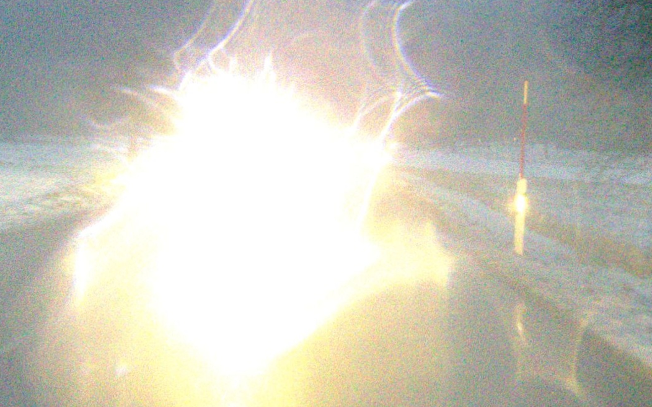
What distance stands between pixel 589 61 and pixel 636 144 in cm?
489

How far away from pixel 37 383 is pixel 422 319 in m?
5.04

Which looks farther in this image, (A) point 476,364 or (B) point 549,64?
(B) point 549,64

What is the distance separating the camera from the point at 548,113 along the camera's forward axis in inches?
1082

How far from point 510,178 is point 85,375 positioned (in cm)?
1397

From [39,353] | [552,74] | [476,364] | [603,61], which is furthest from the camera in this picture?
[603,61]

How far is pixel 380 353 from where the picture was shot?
50.7ft

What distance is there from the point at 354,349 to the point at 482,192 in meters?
12.2

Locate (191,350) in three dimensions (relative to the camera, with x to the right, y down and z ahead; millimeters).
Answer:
(-949, 1032, 14983)

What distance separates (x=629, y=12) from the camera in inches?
1307

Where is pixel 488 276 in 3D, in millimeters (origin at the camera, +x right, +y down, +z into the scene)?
(1765, 795, 23168)

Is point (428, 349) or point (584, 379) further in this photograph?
point (428, 349)

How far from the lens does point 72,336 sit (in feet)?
54.5

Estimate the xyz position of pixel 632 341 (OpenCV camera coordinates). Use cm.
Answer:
(226, 102, 1569)

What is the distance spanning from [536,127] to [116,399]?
50.6ft

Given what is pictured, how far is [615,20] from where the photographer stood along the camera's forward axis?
34119 mm

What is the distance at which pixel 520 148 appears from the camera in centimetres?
2745

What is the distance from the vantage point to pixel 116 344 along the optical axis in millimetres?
16133

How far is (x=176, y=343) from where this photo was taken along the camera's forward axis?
15798mm

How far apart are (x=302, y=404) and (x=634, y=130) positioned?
17.3 meters

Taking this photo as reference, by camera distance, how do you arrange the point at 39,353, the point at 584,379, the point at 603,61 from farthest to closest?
the point at 603,61, the point at 39,353, the point at 584,379

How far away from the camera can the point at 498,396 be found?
12.8 meters

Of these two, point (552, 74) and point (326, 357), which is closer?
point (326, 357)
